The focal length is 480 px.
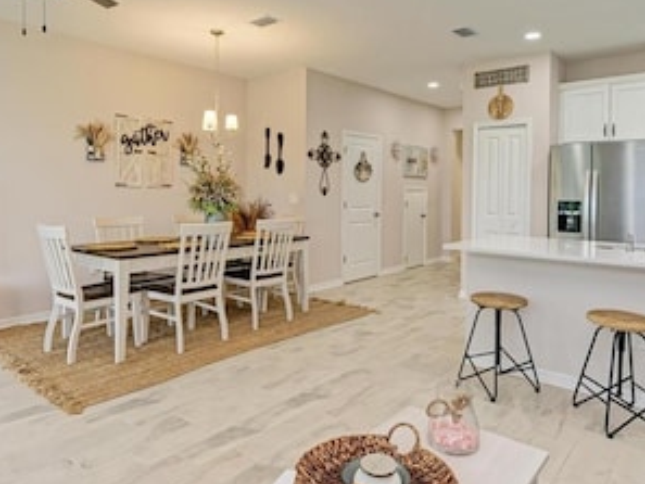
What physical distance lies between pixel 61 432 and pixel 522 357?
2.79 meters

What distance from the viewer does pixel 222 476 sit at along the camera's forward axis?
229 cm

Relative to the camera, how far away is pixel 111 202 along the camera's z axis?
515 centimetres

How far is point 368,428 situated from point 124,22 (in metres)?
3.80

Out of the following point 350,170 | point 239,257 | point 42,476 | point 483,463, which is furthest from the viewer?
point 350,170

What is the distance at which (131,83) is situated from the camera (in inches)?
200

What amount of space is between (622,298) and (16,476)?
3.28 metres

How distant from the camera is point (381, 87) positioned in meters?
6.58

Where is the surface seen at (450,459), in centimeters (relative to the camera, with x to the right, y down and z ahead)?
(40, 65, 155)

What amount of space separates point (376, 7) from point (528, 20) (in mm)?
1349

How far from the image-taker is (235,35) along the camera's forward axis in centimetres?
441

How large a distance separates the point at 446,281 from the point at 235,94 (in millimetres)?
3777

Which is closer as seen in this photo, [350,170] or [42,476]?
[42,476]

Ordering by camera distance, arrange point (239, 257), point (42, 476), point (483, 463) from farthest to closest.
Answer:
point (239, 257) > point (42, 476) > point (483, 463)

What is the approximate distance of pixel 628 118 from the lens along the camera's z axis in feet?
14.6

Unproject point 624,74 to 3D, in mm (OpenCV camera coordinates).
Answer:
(3160, -1770, 4760)

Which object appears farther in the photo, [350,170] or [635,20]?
[350,170]

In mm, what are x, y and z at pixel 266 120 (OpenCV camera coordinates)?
(-699, -1588, 6043)

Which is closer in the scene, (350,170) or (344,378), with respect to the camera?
(344,378)

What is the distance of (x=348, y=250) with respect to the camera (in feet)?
21.3

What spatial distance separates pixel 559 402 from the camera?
9.72 ft

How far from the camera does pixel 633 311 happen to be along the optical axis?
2881mm

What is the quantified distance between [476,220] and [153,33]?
3921 millimetres
